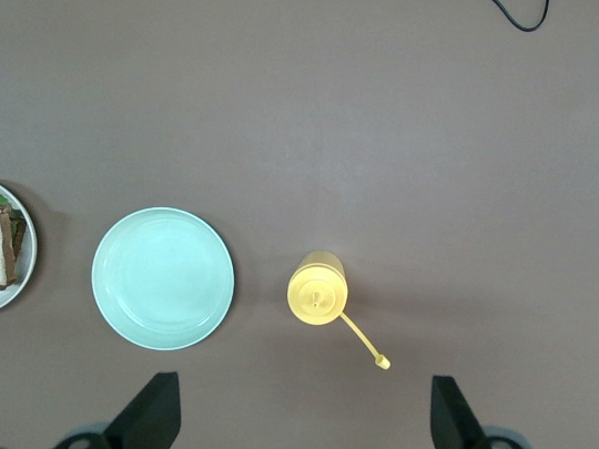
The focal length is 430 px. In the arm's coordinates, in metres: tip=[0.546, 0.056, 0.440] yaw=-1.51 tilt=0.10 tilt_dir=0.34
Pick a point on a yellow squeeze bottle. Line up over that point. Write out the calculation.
Yellow squeeze bottle: pixel (316, 286)
Where the gripper would land: (332, 282)
Offset right in the image ≈ -0.016 m
Offset up in the image ≈ -0.004 m
Image right, in the arm's axes = (cos(yaw), sin(yaw)) = (cos(-1.51), sin(-1.51)) = (0.061, -0.998)
Image up, in the arm's axes = (-sin(yaw), cos(yaw)) = (0.998, 0.061)
Move = offset right × image right + offset up × image up = -0.016 × (0.061, -0.998) + (-0.004) × (0.998, 0.061) = (-0.005, 0.016) m
Goal = tip + move = (0.546, 0.056) + (-0.005, 0.016) = (0.541, 0.072) m
Distance to move = √((-0.005)² + 0.016²) = 0.017 m
Lined up already (within 0.02 m)? 0.017 < 0.02, so yes
